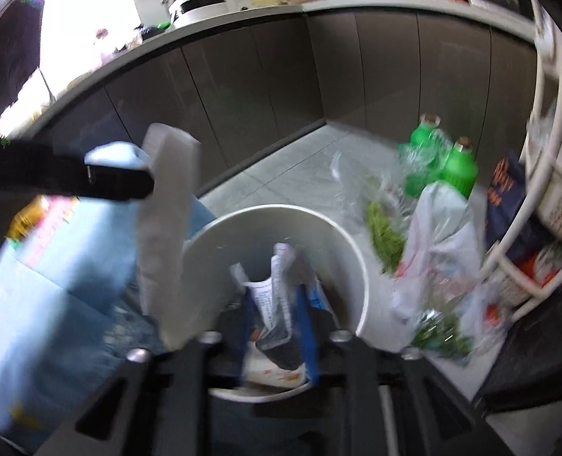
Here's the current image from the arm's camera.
depth reading for the spot at pixel (334,49):
90.8 cm.
camera depth of the spot at pixel (127,130):
72.2 cm.
point-to-point distance the spot at pixel (127,130)–the spot at pixel (334,49):
103.9 cm.
sensor-to-spot at pixel (381,276) distance:
67.2 cm.
